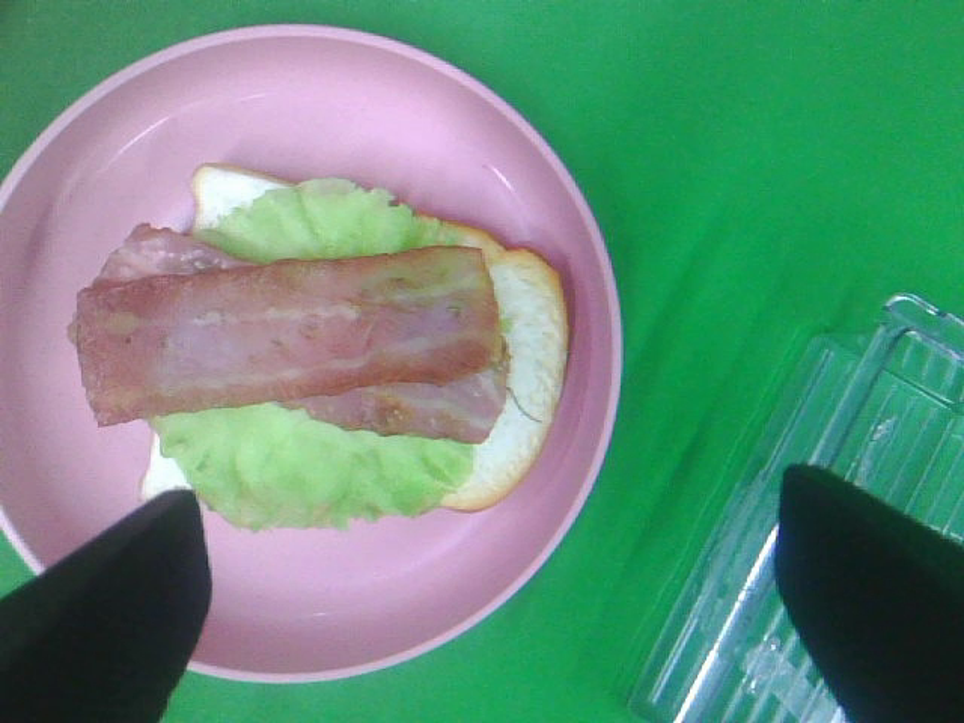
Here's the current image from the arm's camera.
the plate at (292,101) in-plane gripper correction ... 5.9 cm to the left; 5.4 cm up
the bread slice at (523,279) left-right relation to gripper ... right
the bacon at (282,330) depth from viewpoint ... 23.5 cm
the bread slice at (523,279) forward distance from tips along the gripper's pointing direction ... 14.7 cm
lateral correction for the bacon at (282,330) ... left
